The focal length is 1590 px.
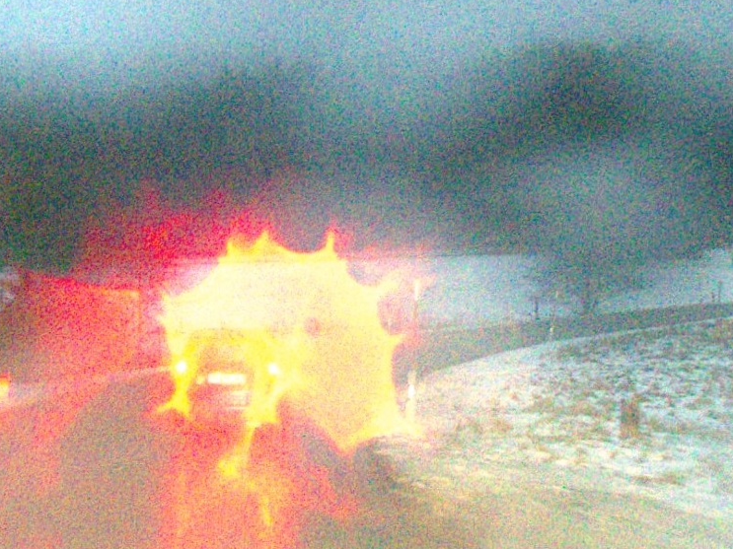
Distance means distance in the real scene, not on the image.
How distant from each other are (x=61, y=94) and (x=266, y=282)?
28942mm

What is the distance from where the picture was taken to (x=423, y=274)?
2442 cm

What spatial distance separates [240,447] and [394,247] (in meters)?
4.42

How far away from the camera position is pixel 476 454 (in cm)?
2074

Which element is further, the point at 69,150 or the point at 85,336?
the point at 69,150

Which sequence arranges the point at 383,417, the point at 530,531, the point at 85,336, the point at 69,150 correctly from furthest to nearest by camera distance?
the point at 69,150 → the point at 85,336 → the point at 383,417 → the point at 530,531

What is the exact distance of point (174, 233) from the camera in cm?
5012

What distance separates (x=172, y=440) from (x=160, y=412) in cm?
39

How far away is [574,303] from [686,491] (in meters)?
54.7

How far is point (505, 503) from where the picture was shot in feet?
49.3

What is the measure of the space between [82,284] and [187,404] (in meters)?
26.0

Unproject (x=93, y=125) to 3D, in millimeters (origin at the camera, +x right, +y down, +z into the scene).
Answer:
(-8285, -4311, 48037)

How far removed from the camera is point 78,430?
75.5ft

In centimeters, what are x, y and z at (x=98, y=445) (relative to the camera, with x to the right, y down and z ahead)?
(-356, 216, 2088)

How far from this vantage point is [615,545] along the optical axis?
1239 centimetres

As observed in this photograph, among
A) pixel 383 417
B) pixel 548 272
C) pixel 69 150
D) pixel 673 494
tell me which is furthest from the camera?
pixel 548 272

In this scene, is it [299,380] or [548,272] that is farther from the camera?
[548,272]

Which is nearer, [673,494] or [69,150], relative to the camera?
[673,494]

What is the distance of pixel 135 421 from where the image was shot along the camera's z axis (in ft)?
70.3

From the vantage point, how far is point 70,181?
4846 cm

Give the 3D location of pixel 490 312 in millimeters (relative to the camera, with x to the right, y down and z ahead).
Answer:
(1836, 550, 24135)

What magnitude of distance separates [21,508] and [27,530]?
1508mm

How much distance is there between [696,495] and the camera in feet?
53.7
